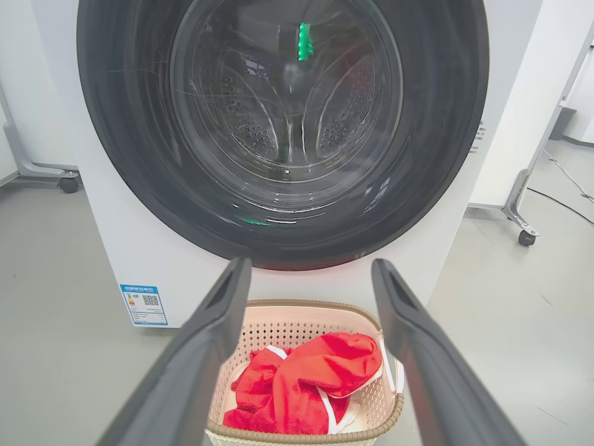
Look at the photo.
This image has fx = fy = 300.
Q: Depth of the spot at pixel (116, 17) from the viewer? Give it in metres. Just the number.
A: 0.333
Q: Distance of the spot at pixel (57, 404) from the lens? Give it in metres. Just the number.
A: 0.483
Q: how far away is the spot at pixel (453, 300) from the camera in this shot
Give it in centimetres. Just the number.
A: 75.9
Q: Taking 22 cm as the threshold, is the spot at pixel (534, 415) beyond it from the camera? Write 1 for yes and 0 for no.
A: 1
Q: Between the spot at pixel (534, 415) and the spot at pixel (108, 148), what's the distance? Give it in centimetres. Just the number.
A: 81.3
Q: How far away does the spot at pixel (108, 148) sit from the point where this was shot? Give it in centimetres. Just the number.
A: 39.3
